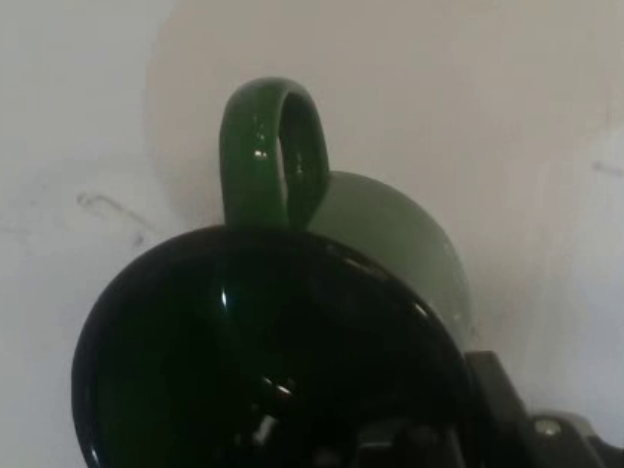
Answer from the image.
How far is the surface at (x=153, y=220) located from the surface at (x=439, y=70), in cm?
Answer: Approx. 10.8 cm.
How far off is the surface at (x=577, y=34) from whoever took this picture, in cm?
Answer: Approx. 25.9 cm.
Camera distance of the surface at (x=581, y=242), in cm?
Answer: Approx. 26.5 cm.
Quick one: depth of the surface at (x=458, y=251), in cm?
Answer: Approx. 27.5 cm.
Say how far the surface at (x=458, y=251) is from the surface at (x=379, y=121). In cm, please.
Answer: Approx. 4.7 cm.
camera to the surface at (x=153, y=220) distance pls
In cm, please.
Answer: Approx. 30.5 cm.
